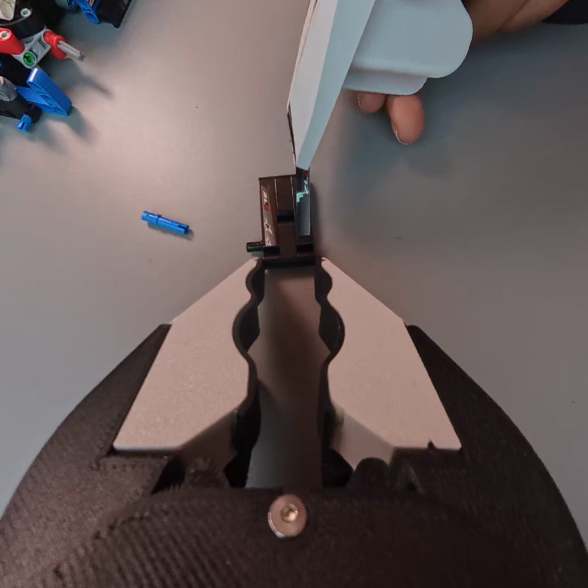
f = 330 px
Query: Guess how far the small black assembly at (x=282, y=217) is from the lens. Report lengths in meters. Roughly is fine. Return JSON.
Result: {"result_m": 0.16}
Query: Compute the depth of the thin black sticker-printed panel at (x=303, y=183) in camera coordinates. Report lengths in meters. Roughly is fine. Return JSON.
Result: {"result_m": 0.16}
Query: what depth is the loose blue pin at (x=165, y=223) at
Report lengths in meters. Roughly is fine. Return JSON.
Result: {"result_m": 0.16}
Query: Who's farther from the camera here, the grey counter at (x=532, y=282) or pixel (x=446, y=67)? Return JSON.
Result: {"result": "grey counter at (x=532, y=282)"}
Query: What distance is there between the loose blue pin at (x=165, y=223) and the thin black sticker-printed panel at (x=303, y=183) (meters)? Roughly is fine. Return JSON.
Result: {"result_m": 0.07}
Query: Pixel (x=247, y=330) vs pixel (x=438, y=140): is the first one farther from the camera? Return JSON.
Result: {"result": false}
Query: How far from the camera would you say pixel (x=516, y=447) is (meters)? Roughly is fine. Return JSON.
Result: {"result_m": 0.06}
Query: Please tell me the depth of pixel (x=529, y=147) as seen from the camera. Report lengths in meters. Roughly is fine. Return JSON.
Result: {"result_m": 0.16}
